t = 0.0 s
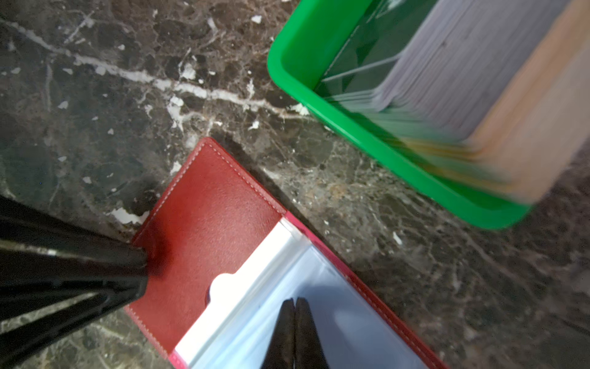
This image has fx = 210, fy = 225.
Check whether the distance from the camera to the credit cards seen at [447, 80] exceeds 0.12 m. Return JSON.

{"result": false}

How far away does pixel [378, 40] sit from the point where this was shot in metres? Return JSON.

{"result_m": 0.076}

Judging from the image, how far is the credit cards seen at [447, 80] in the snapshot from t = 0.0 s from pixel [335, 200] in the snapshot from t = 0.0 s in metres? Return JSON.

{"result_m": 0.064}

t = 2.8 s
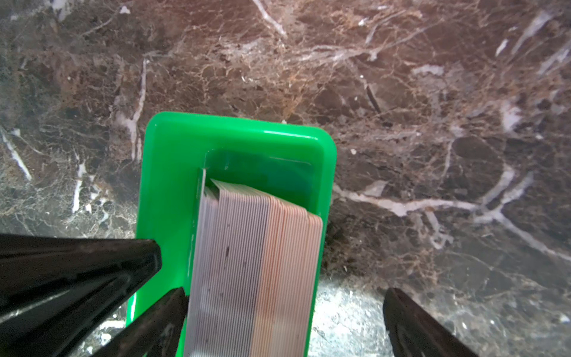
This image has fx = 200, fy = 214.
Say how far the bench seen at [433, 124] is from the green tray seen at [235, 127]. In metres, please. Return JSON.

{"result_m": 0.109}

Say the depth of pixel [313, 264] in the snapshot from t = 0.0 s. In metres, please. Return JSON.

{"result_m": 0.107}

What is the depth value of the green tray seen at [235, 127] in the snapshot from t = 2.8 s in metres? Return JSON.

{"result_m": 0.092}

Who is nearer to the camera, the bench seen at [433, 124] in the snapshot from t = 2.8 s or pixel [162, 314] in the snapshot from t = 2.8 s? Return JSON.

{"result": "pixel [162, 314] in the snapshot from t = 2.8 s"}

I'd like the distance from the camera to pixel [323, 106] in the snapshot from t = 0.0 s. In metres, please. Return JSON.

{"result_m": 0.072}

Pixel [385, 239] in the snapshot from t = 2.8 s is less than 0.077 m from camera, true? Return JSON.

{"result": false}

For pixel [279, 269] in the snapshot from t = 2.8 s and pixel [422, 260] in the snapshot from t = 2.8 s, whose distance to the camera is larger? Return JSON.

{"result": "pixel [422, 260] in the snapshot from t = 2.8 s"}

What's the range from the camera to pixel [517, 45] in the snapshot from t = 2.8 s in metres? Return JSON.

{"result_m": 0.104}

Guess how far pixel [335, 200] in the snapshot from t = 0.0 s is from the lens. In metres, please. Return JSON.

{"result_m": 0.108}

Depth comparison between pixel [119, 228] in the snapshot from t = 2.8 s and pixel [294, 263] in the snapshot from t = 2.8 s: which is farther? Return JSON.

{"result": "pixel [119, 228] in the snapshot from t = 2.8 s"}

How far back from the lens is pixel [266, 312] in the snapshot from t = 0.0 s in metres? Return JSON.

{"result_m": 0.109}

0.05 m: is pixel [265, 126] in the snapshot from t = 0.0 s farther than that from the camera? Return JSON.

{"result": true}

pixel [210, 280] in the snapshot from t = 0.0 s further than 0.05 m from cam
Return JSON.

{"result": true}

